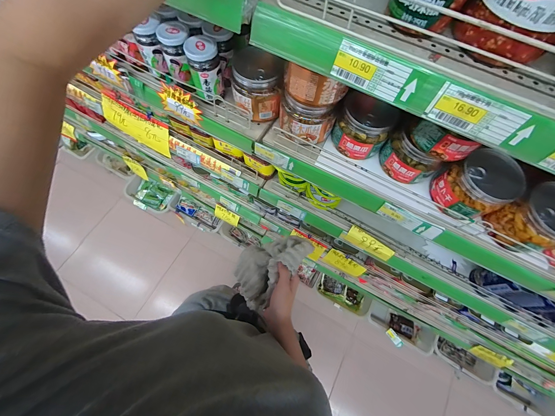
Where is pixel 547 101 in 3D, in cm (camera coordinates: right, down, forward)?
(26.2, -10.3, 23.1)

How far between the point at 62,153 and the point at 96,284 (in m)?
0.80

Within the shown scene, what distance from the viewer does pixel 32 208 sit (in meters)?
0.20

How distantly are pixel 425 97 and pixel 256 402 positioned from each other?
34.5 centimetres

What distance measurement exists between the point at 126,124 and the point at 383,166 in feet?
2.58

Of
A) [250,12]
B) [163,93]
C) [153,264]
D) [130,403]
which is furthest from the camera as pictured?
[153,264]

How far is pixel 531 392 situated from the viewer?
1.16 m

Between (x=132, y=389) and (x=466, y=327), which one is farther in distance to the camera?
(x=466, y=327)

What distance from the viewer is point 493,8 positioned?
212 mm

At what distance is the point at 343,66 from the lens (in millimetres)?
265

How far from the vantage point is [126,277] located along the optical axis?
5.002ft

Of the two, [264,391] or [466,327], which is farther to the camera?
[466,327]

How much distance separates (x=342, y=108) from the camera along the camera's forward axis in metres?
0.44

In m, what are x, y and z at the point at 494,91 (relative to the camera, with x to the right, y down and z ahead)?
(0.212, -0.113, 0.233)

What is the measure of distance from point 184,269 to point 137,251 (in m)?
0.35

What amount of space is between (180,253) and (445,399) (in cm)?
170.2

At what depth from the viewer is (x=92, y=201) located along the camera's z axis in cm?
148.1

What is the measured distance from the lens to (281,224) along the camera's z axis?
91.4 centimetres

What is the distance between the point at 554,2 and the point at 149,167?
4.541 ft

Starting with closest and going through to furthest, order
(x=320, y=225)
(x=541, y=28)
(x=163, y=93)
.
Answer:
(x=541, y=28) < (x=163, y=93) < (x=320, y=225)

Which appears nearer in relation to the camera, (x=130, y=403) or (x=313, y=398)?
(x=130, y=403)

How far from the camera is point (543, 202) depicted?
0.37 m

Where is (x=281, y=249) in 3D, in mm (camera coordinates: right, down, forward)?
(8, 80, 465)
